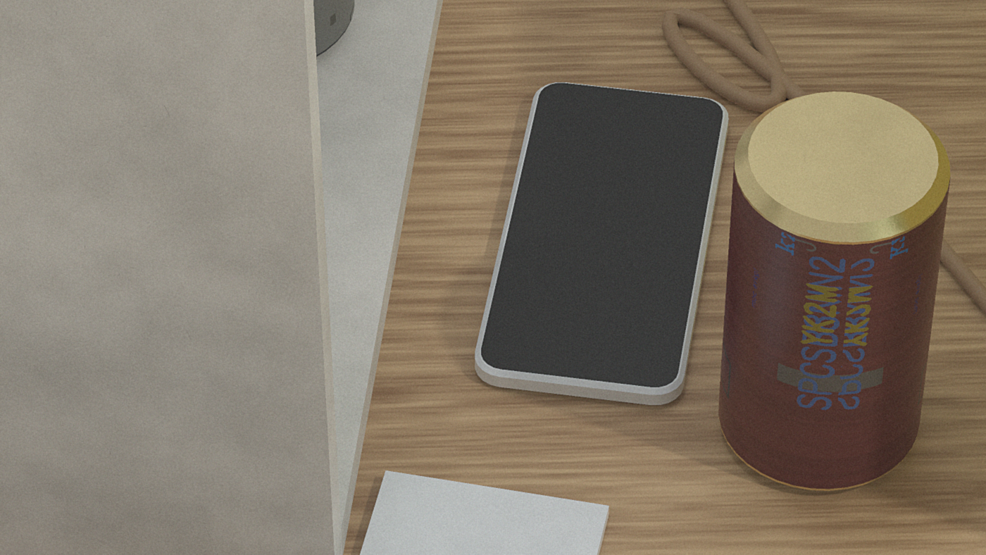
Q: What's the distance from my viewpoint to the phone at (x=604, y=244)?
A: Looks like 47.6 in.
Q: Quick one: the can at (x=830, y=288) nearer the lens than the point at (x=966, y=213)? Yes or no?
A: Yes
Q: From where this photo was taken, how far away is the point at (x=170, y=532)?
A: Roughly 43.3 in.
Q: Figure out whether the point at (x=318, y=351) or the point at (x=495, y=214) is nearer the camera.
A: Going with the point at (x=318, y=351).
Q: From this vantage point, how far off is the point at (x=958, y=256)?
A: Close to 47.6 in.
Q: Can you estimate how far the phone at (x=604, y=244) is from the can at (x=830, y=288)?
A: Straight line: 6.1 in.
Q: For this image, determine the depth of the point at (x=841, y=324).
A: That's 42.6 in.
Q: how far away is the point at (x=318, y=351) from the point at (x=841, y=324)
A: That's roughly 6.5 in.
